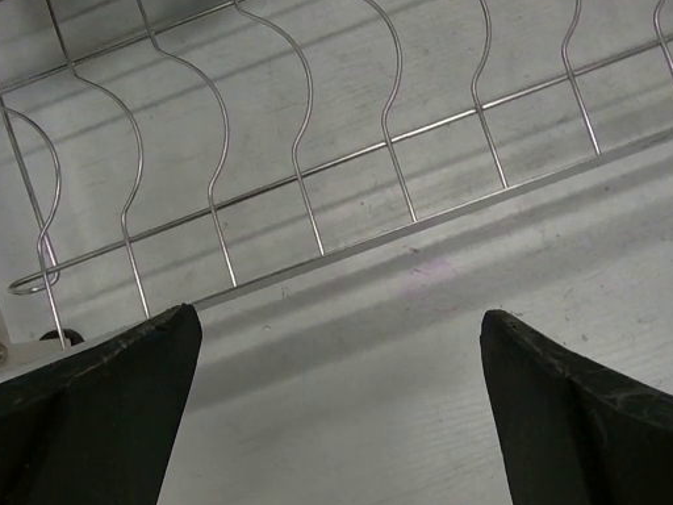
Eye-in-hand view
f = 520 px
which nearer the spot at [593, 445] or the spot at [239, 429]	spot at [593, 445]
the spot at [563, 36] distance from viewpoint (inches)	9.8
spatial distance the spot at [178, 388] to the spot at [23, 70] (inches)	9.2
